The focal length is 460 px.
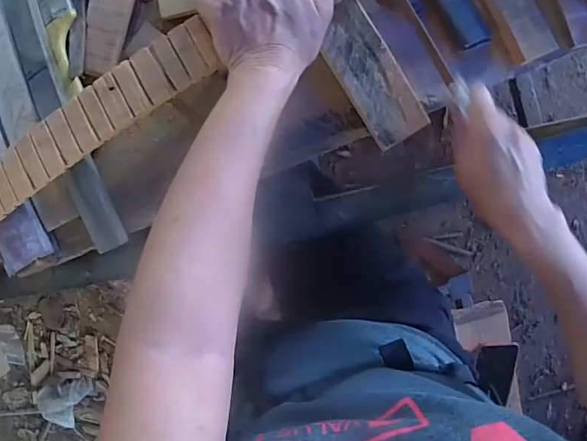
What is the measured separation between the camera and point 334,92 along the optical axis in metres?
0.413

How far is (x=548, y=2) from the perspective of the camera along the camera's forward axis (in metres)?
0.392

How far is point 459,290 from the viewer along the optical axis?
0.677 m

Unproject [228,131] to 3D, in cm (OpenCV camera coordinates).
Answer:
(-4.3, -5.8, 29.9)

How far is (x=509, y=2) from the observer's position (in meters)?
0.374

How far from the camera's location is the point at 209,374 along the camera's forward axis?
260 mm

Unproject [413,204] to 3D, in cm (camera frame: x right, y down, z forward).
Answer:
(11.6, -1.4, 43.6)

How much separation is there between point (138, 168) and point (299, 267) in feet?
0.653

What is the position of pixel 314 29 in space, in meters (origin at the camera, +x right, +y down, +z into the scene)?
(0.016, -0.148, 0.337)

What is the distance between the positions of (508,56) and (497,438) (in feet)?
1.169

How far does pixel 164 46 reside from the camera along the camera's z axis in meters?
0.356

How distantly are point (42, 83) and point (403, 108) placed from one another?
13.58 inches

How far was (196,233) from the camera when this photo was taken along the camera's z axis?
0.890 feet

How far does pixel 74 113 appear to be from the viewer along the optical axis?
36.2 centimetres

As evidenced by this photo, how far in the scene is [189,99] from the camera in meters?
0.418
